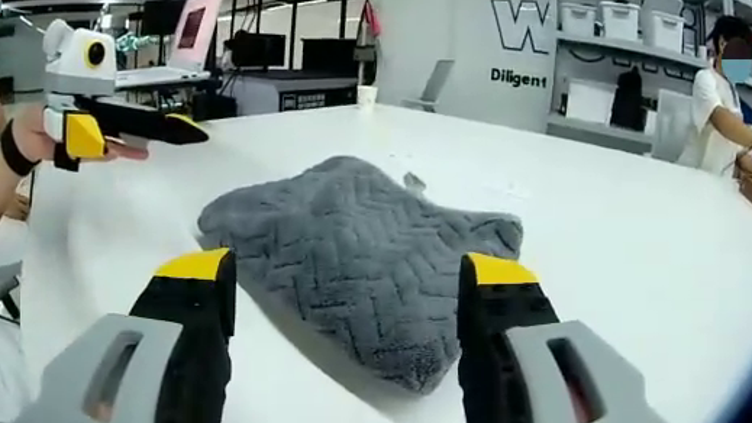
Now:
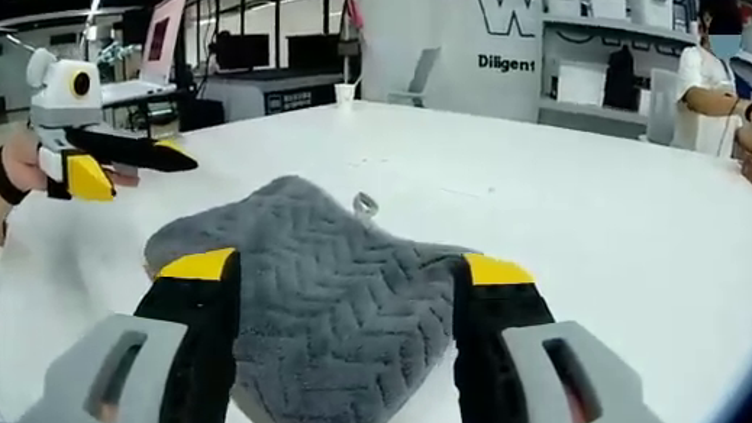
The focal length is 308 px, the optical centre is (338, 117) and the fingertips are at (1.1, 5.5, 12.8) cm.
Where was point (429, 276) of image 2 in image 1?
[479, 237]
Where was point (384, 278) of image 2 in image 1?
[441, 238]
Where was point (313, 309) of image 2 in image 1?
[390, 259]
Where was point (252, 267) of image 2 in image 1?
[329, 225]
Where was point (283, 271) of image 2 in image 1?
[359, 228]
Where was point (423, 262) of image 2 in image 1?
[473, 226]
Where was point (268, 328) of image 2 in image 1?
[357, 273]
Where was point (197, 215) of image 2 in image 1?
[253, 187]
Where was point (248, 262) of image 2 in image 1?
[321, 224]
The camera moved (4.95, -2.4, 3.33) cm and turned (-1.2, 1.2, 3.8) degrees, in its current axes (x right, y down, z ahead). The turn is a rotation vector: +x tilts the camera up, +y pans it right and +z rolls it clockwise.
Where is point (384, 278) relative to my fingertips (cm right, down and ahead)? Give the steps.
Match in image 1: (441, 238)
Lens distortion: too large to triangulate
Depth by eye ~ 18.1 cm
Right of the camera ~ 3.0 cm
Down from the camera ~ 10.7 cm
Offset = (right, down, depth) - fingertips = (3.0, 10.7, 18.1) - (1.1, 5.5, 12.8) = (1.9, 5.2, 5.3) cm
Between the fingers? no
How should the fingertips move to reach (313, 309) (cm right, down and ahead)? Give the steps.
Match in image 1: (390, 259)
Lens distortion: too large to triangulate
Depth by eye ~ 14.9 cm
Right of the camera ~ -1.4 cm
Down from the camera ~ 10.9 cm
Offset = (right, down, depth) - fingertips = (-1.4, 10.9, 14.9) - (1.1, 5.5, 12.8) = (-2.5, 5.4, 2.1) cm
Between the fingers? no
